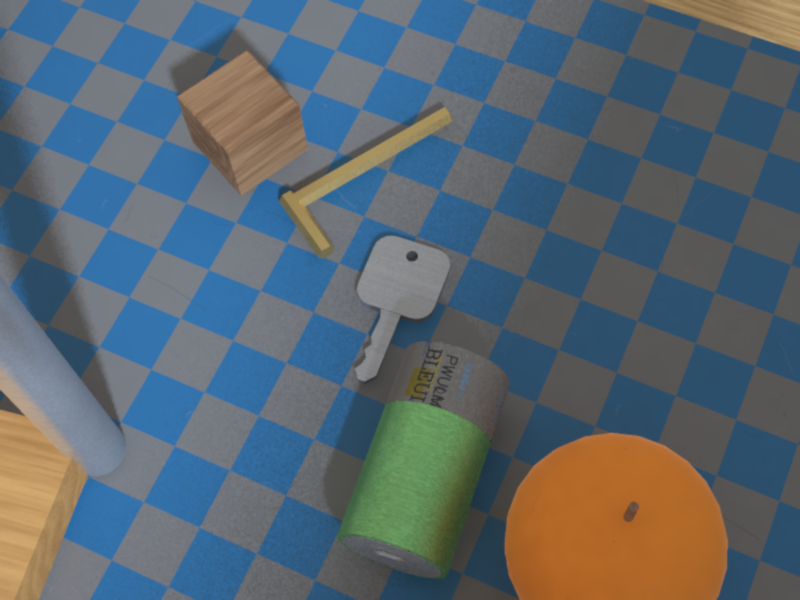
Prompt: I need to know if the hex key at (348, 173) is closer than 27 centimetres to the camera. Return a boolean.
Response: False

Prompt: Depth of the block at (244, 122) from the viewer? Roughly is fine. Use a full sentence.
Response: Looking through the camera, the block at (244, 122) is about 38 centimetres away.

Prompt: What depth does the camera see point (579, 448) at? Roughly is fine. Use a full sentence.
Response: Point (579, 448) lies at roughly 32 centimetres from the camera.

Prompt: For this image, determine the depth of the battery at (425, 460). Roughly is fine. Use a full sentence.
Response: Measured from the camera, the battery at (425, 460) is 33 centimetres away.

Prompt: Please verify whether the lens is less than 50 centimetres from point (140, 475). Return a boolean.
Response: True

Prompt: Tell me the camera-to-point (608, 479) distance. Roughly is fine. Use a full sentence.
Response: The distance from the camera to point (608, 479) is 30 centimetres.

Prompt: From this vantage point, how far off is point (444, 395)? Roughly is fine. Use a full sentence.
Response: The range from the camera to point (444, 395) is 34 centimetres.

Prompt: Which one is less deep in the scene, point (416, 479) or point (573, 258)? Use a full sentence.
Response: For point (416, 479) versus point (573, 258), closer to the camera is point (416, 479).

